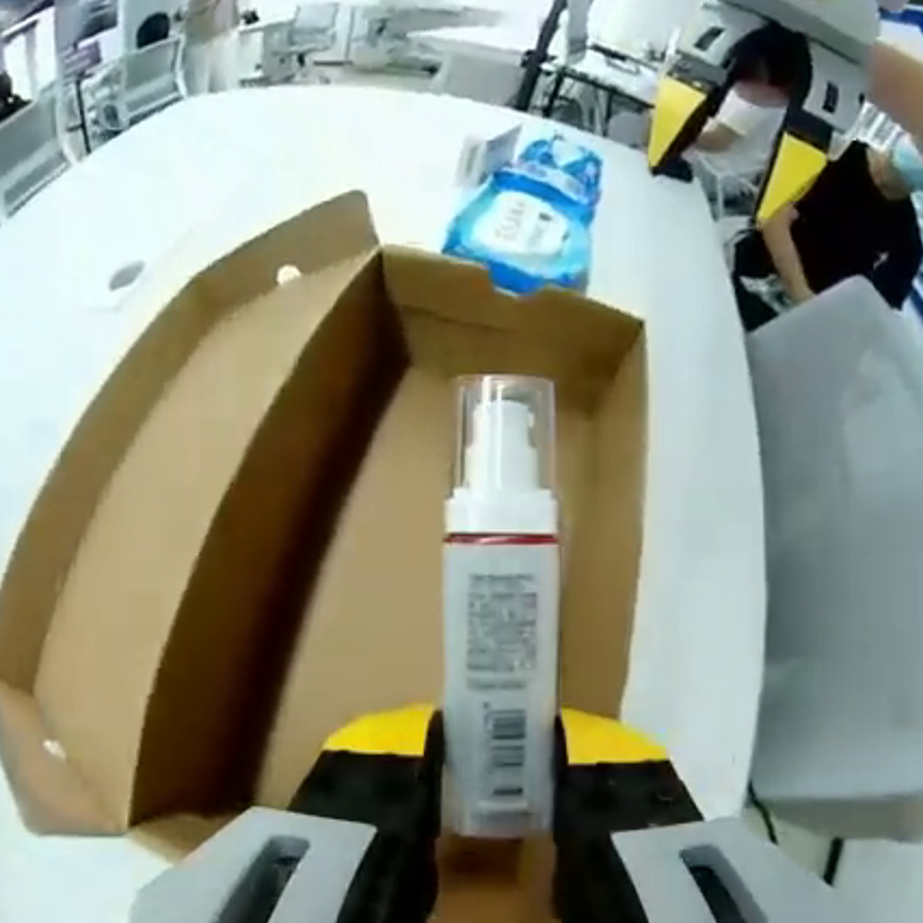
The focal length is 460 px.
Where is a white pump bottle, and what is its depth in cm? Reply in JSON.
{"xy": [498, 625], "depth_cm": 9.9}
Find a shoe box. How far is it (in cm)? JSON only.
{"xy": [325, 517], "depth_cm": 23.6}
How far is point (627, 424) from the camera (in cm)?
21.9
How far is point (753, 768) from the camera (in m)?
0.228
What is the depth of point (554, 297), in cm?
22.5
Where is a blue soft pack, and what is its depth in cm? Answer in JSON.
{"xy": [530, 210], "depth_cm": 35.8}
